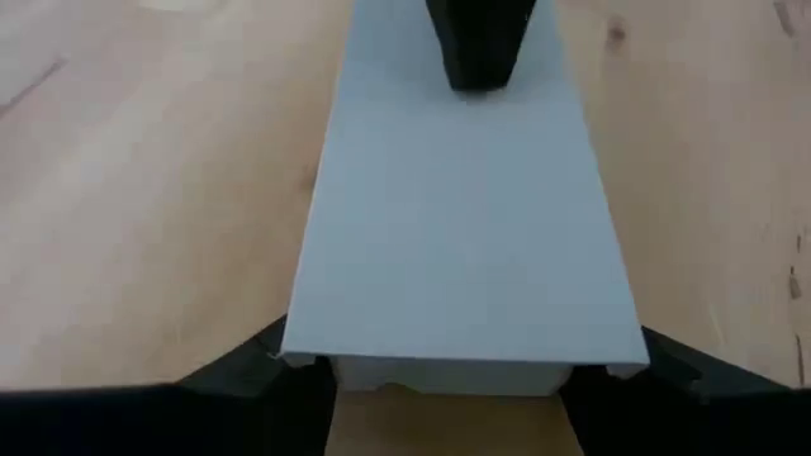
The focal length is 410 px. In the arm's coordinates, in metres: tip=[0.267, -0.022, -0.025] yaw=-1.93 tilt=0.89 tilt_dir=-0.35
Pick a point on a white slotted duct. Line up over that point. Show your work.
White slotted duct: at (463, 241)
Spot straight below the gripper: (446, 302)
Offset right in the image ≈ 0.001 m
Offset up in the image ≈ -0.001 m
Image right, in the arm's axes = (cos(yaw), sin(yaw)) = (cos(-1.93), sin(-1.93)) = (-0.352, -0.936)
Image up, in the arm's axes = (-sin(yaw), cos(yaw)) = (0.936, -0.352)
Move = offset right × image right + offset up × image up = 0.001 × (-0.352, -0.936) + (-0.001) × (0.936, -0.352) = (-0.001, -0.001) m
Goal = tip + move = (0.267, -0.022) + (-0.001, -0.001) = (0.266, -0.023) m
Length of the move = √((-0.001)² + (-0.001)²) = 0.001 m
Already lined up (within 0.02 m)? 0.001 < 0.02, so yes
